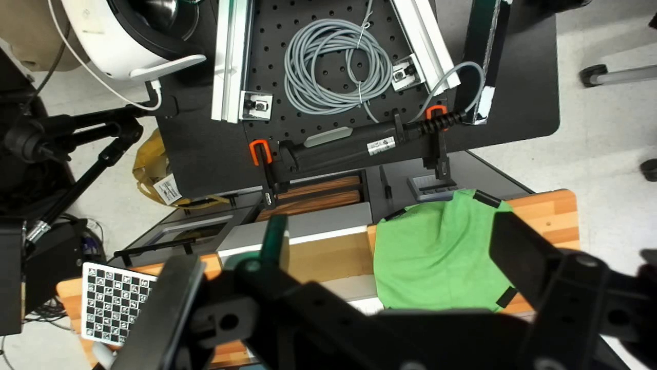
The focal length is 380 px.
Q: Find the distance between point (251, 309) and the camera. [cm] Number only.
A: 11.2
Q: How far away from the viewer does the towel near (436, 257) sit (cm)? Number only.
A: 78.4
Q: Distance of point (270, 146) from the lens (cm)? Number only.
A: 73.7
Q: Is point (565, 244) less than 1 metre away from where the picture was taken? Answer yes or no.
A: Yes
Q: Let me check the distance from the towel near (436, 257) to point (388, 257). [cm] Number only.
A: 10.0
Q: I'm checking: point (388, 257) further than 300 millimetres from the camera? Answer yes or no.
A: Yes
